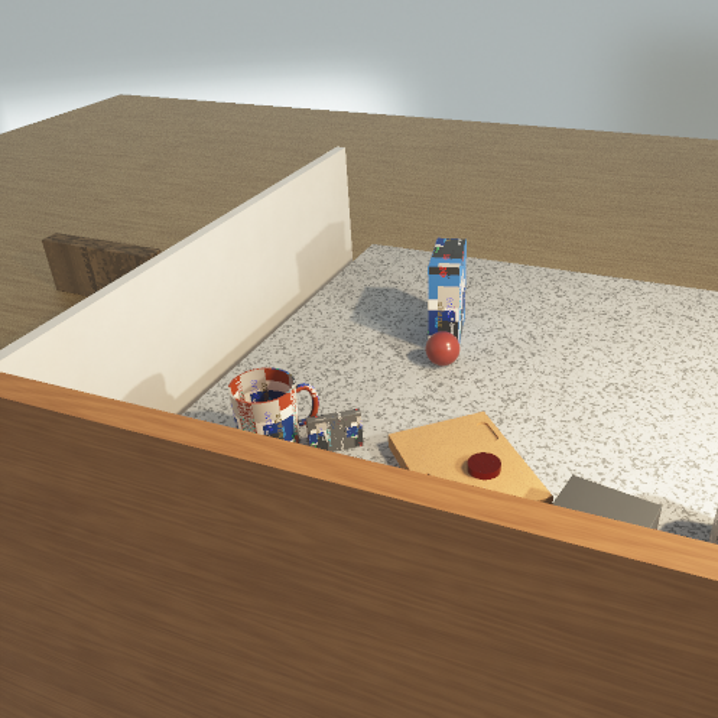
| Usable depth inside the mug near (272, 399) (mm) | 93 mm |
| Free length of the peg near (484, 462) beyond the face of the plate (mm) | 11 mm |
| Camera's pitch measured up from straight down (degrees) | 59 deg |
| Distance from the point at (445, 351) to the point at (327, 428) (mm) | 272 mm |
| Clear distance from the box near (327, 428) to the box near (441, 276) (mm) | 276 mm |
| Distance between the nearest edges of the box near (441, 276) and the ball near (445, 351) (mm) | 14 mm |
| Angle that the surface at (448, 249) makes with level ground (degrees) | 0 deg |
